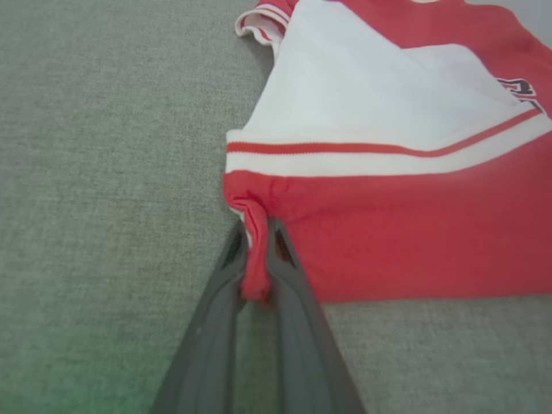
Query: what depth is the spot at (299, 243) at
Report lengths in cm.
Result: 10.3
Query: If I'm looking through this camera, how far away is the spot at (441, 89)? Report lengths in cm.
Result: 15.7
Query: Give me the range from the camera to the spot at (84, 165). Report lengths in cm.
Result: 10.1
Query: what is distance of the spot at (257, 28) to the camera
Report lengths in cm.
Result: 16.7
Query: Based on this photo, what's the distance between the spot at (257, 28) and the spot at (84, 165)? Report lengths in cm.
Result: 12.7
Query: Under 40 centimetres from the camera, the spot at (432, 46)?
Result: yep
